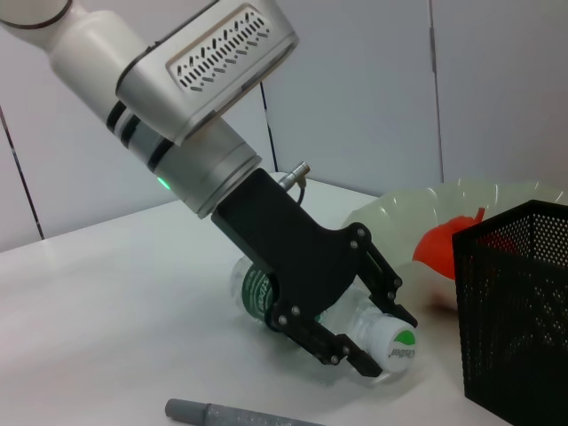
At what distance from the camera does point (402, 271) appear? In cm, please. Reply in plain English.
Seen from the camera, point (402, 271) lies at a depth of 40.1 cm.
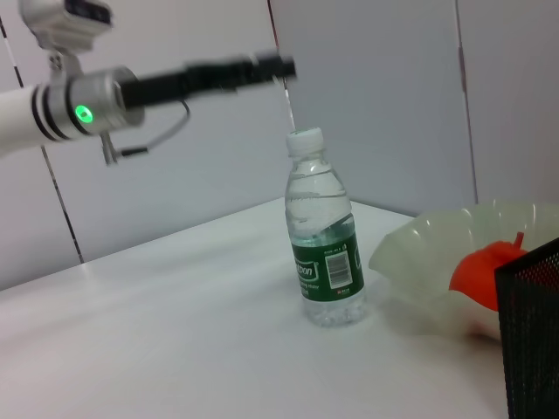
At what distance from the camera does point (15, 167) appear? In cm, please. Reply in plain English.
Seen from the camera, point (15, 167) lies at a depth of 76.1 cm.
